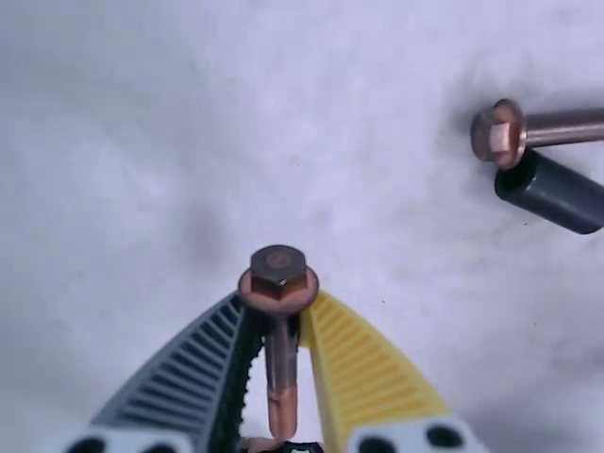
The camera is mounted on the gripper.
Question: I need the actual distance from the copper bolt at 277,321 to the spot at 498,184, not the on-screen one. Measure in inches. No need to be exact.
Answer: 4 inches or so.

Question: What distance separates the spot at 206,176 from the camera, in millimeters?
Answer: Close to 155 millimeters.

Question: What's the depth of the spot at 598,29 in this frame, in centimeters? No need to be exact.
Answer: The camera is 13 centimeters from the spot at 598,29.

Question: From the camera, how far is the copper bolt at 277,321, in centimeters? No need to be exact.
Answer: It's roughly 11 centimeters from the lens.

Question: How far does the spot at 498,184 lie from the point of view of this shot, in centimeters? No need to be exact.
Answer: About 15 centimeters.

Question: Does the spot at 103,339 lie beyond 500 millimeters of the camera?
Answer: nope

